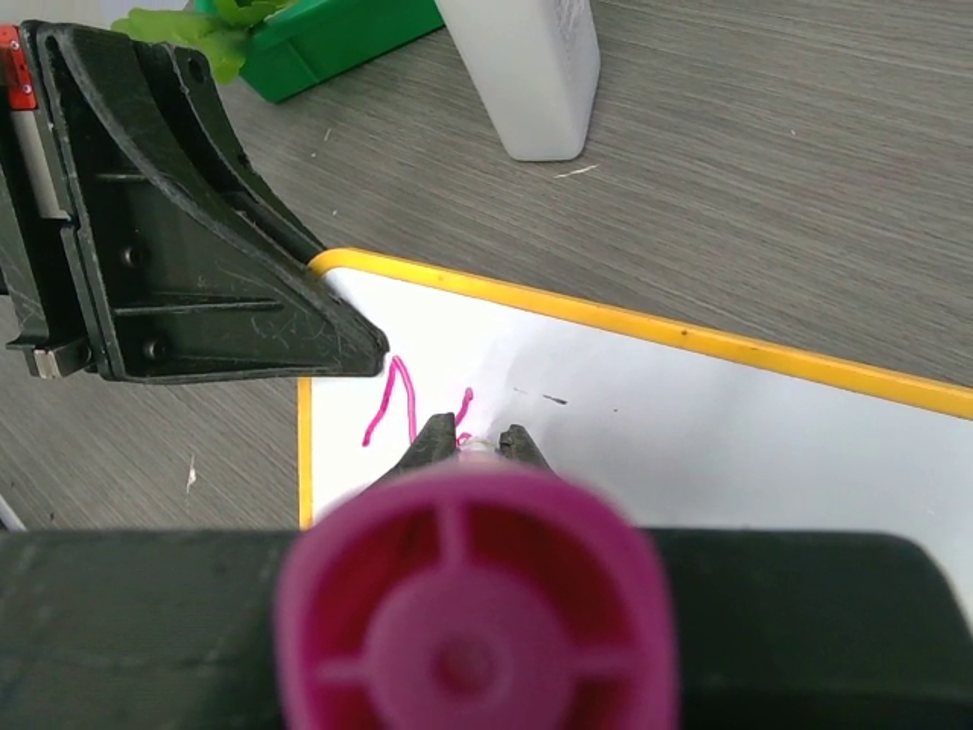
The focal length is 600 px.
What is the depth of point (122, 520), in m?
0.37
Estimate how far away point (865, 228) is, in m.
0.28
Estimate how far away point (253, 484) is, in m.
0.35
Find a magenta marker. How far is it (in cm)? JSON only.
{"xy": [528, 647], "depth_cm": 4.5}
